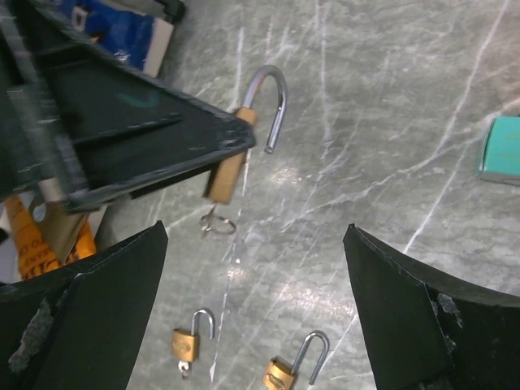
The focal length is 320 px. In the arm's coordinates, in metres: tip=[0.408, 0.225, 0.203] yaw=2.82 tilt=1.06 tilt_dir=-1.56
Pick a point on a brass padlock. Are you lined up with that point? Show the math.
Brass padlock: pixel (280, 375)
Spot straight below the gripper: (360, 229)
Gap right in the image ≈ -0.081 m
Gap up in the image ≈ -0.151 m
Image right, in the arm's axes = (cos(yaw), sin(yaw)) = (cos(2.82), sin(2.82)) = (-0.949, 0.316)
Image up, in the arm's axes = (-sin(yaw), cos(yaw)) = (-0.316, -0.949)
Move = gap right * image right + gap up * image up = -0.081 * (-0.949, 0.316) + (-0.151) * (-0.316, -0.949) = (0.125, 0.118) m
New position = tip + move = (0.408, 0.225) + (0.125, 0.118) = (0.533, 0.343) m
Length of the move = sqrt(0.125^2 + 0.118^2) = 0.172 m
Lined up (within 0.02 m)? 0.172 >= 0.02, so no
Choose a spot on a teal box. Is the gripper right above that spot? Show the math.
Teal box: pixel (499, 166)
Spot straight below the gripper: (360, 229)
Gap right in the image ≈ 0.111 m
Gap up in the image ≈ 0.044 m
Image right, in the arm's axes = (cos(yaw), sin(yaw)) = (cos(2.82), sin(2.82)) = (-0.949, 0.316)
Image up, in the arm's axes = (-sin(yaw), cos(yaw)) = (-0.316, -0.949)
Move = gap right * image right + gap up * image up = 0.111 * (-0.949, 0.316) + 0.044 * (-0.316, -0.949) = (-0.119, -0.007) m
New position = tip + move = (0.408, 0.225) + (-0.119, -0.007) = (0.289, 0.218) m
Length of the move = sqrt((-0.119)^2 + (-0.007)^2) = 0.119 m
Lined up (within 0.02 m)? 0.119 >= 0.02, so no
